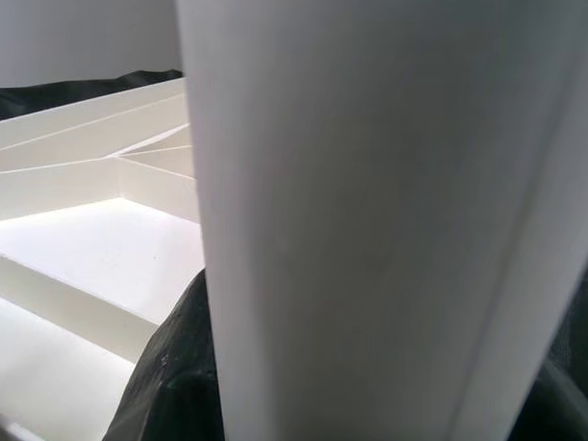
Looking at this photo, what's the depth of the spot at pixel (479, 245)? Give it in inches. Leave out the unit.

2.0

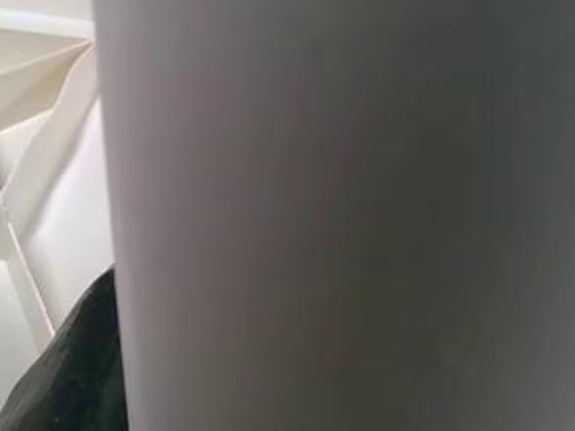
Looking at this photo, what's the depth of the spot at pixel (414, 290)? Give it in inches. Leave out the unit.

2.0

